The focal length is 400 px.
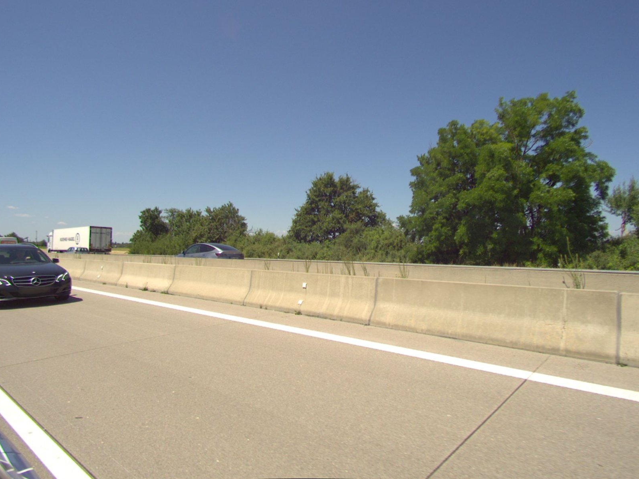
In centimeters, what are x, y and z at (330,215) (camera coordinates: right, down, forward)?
(122, -273, 4615)

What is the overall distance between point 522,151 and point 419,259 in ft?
35.6

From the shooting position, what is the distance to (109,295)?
37.4ft

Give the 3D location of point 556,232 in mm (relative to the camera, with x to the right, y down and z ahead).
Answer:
(15923, -430, 27302)

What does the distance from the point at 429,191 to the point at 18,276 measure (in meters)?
31.4

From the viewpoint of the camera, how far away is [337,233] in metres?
47.0

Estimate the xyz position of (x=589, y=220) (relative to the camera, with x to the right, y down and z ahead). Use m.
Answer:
(20.20, -1.35, 30.42)

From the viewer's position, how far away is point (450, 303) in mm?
6349

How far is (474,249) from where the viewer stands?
29222 millimetres

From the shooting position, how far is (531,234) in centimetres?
3074

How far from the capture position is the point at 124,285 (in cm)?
1322

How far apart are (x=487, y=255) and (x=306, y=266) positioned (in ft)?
72.8

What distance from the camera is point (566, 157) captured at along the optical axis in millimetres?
28660

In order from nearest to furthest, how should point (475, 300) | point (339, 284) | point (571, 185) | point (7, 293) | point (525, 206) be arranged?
point (475, 300)
point (339, 284)
point (7, 293)
point (571, 185)
point (525, 206)

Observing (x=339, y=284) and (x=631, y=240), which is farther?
(x=631, y=240)

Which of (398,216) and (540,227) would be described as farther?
(398,216)

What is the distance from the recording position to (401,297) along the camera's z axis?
6.91 m

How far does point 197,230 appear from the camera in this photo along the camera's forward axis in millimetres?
57822

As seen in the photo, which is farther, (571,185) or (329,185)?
(329,185)

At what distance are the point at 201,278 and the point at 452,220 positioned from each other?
98.1ft

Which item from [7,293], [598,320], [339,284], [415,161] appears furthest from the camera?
[415,161]

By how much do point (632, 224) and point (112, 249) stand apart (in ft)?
166

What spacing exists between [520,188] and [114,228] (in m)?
43.5
